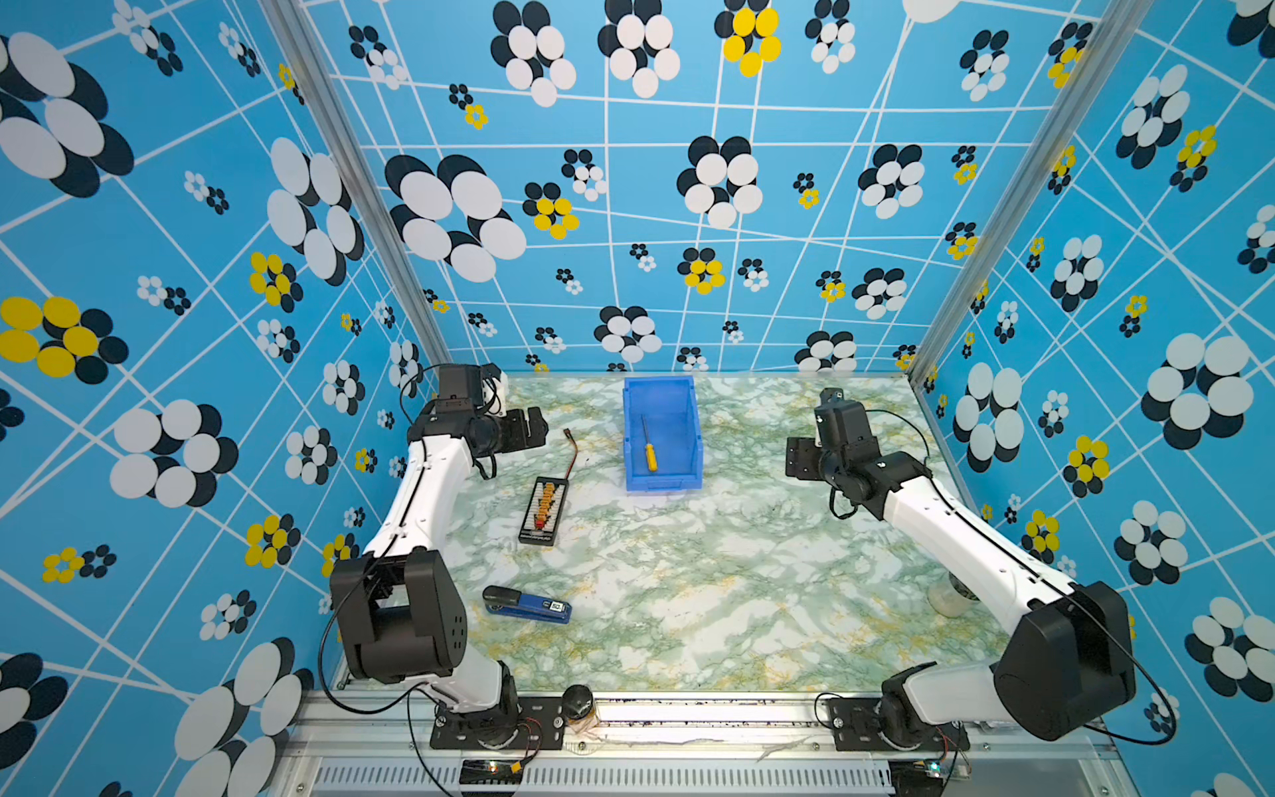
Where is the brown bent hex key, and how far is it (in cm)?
(566, 430), 111.5 cm
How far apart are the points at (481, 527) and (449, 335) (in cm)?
48.5
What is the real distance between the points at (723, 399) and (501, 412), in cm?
58.0
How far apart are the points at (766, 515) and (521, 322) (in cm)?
70.5
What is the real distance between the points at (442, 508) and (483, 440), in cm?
14.8
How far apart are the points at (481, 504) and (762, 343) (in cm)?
74.5
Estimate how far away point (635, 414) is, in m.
1.14
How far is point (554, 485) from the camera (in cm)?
100.1
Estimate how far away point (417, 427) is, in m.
0.61
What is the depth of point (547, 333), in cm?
117.5
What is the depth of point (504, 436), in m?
0.76
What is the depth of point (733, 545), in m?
0.95
